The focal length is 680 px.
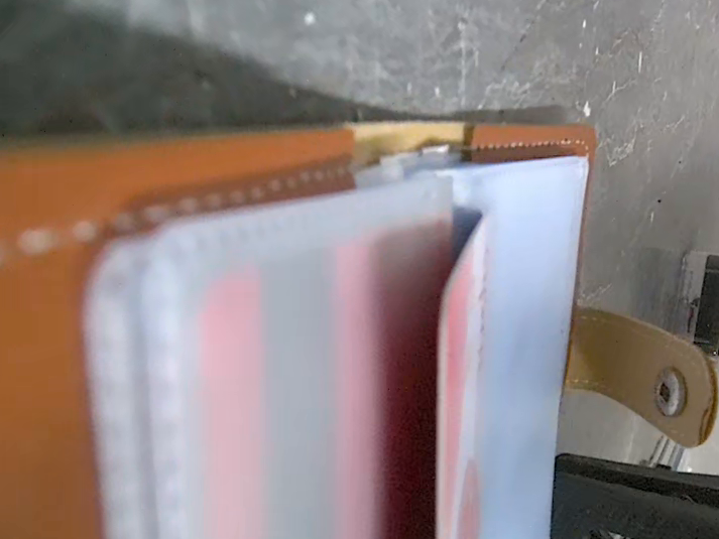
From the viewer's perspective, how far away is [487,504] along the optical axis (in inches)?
4.79

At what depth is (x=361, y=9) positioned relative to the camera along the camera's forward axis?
87 mm

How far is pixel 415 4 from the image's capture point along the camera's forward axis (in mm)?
98

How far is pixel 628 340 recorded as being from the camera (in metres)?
0.153

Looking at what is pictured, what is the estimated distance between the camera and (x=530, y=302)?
12.6 cm

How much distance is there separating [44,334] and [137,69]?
2.3 cm

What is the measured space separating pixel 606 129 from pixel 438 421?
129 millimetres

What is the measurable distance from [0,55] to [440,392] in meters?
0.061

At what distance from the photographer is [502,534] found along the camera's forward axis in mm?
132

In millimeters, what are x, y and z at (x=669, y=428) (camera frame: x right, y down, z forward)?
(69, 33, 140)

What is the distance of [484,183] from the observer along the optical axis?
0.338ft

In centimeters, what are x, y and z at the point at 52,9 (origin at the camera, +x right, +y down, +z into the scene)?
(-2.2, -1.7, 5.5)

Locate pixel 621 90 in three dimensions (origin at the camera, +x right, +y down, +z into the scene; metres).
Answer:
(0.079, -0.049, 0.202)

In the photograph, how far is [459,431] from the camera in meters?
0.100

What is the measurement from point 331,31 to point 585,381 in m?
0.114

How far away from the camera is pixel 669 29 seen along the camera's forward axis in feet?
0.814
